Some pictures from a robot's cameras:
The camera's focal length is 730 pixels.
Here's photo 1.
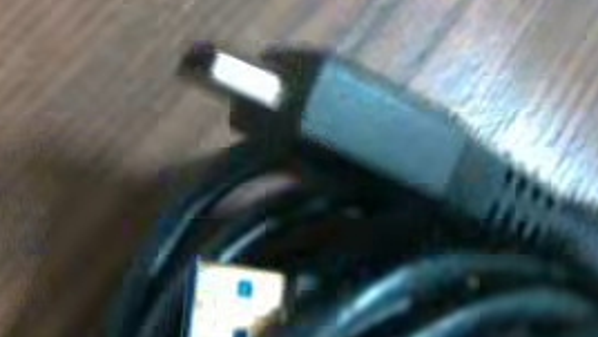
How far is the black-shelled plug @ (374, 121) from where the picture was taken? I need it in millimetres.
It's roughly 88 millimeters from the lens.

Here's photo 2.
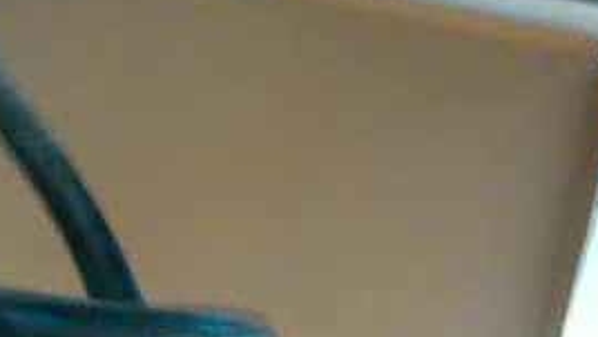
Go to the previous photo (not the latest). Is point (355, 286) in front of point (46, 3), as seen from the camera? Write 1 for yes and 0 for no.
1

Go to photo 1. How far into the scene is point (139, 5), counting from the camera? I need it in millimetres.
Looks like 123 millimeters.

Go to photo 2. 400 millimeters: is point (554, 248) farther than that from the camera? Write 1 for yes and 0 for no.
1

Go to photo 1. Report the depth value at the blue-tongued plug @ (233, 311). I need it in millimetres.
Roughly 91 millimeters.

